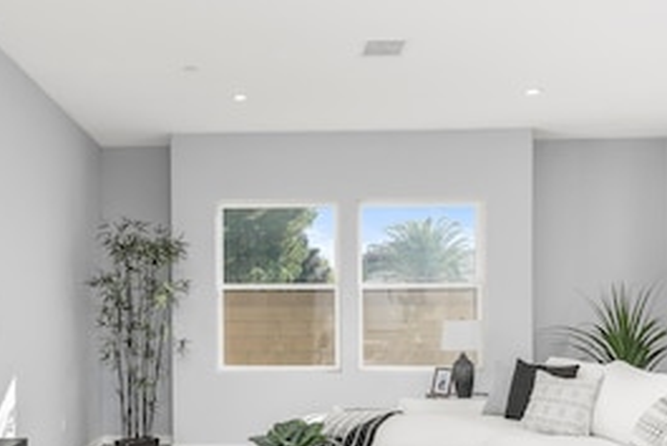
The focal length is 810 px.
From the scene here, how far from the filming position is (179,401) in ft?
22.0

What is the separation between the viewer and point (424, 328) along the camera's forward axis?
23.1 feet

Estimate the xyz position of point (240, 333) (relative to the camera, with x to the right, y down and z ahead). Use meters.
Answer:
(-0.82, 0.97, 6.93)

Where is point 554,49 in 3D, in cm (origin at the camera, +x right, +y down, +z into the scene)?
(125, -97, 500)

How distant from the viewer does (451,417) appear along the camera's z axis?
5195 millimetres

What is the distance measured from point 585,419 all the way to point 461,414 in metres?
0.83

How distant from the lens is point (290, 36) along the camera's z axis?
4607 millimetres

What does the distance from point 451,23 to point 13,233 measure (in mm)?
2789

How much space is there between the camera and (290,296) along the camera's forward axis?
7.00 meters

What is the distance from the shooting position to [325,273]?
703cm

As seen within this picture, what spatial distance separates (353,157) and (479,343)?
191 centimetres

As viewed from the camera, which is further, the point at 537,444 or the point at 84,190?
the point at 84,190

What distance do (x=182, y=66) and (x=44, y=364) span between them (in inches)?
86.4

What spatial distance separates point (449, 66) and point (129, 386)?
3.68m

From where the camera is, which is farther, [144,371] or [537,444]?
[144,371]

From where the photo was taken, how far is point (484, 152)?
7096 mm

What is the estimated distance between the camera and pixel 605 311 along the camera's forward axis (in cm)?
749

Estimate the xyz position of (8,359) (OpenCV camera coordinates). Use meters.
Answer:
(-1.94, 0.81, 4.62)

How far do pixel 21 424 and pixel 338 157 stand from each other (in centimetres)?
346

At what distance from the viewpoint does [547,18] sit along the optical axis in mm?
4495

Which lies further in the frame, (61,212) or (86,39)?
(61,212)
